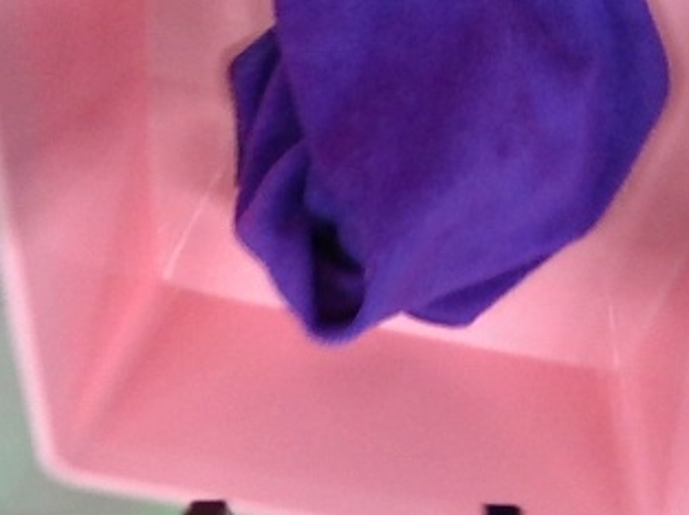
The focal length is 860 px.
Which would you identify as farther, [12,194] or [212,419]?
[212,419]

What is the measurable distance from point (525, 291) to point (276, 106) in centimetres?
13.9

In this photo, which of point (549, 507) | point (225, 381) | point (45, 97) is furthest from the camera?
point (225, 381)

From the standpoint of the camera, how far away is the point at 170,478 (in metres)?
0.333

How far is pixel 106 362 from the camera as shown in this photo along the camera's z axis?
35.2 cm

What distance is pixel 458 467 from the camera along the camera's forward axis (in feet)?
1.149

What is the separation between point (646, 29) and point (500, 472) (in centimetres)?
18.5

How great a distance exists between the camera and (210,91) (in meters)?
0.322

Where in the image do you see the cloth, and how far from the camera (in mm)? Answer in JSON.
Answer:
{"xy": [445, 170], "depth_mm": 271}

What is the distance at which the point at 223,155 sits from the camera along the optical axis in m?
0.341

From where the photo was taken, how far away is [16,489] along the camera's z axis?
542mm

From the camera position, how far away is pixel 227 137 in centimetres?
33.5

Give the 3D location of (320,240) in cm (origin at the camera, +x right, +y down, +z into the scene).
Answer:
(-0.8, -0.6, 29.8)

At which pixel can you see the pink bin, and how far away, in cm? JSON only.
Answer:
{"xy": [368, 480], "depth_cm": 34.2}

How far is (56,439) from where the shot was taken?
322mm

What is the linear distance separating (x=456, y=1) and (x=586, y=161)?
0.250ft

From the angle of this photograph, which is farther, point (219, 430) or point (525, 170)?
point (219, 430)

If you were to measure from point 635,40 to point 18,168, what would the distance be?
0.197m

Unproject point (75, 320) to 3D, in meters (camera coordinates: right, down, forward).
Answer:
(-0.095, 0.022, 0.313)
